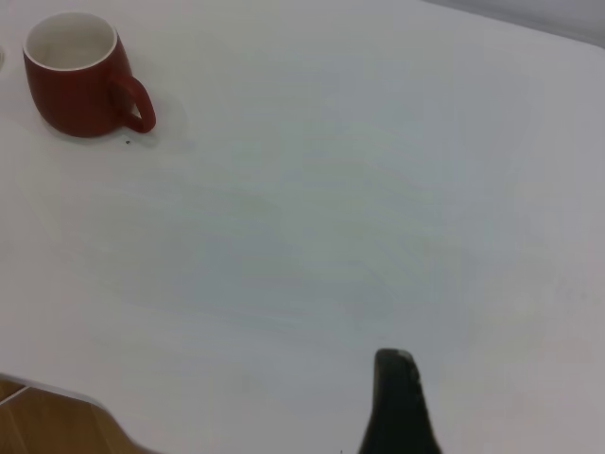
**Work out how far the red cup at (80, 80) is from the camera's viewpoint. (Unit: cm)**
It's 50.5 cm away.

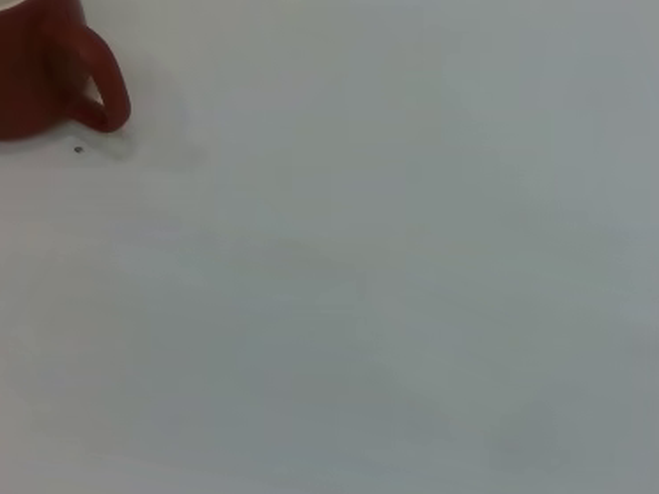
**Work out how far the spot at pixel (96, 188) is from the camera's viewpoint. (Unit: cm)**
It's 57.1 cm away.

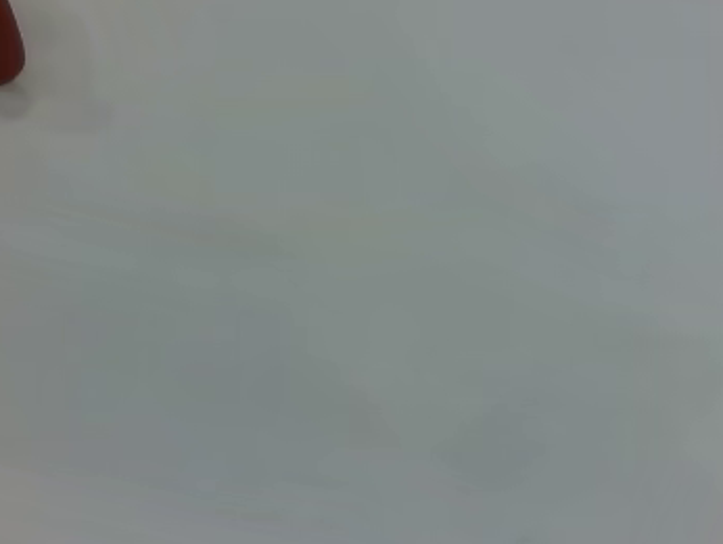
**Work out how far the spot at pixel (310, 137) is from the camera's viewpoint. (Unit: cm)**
It's 58.1 cm away.

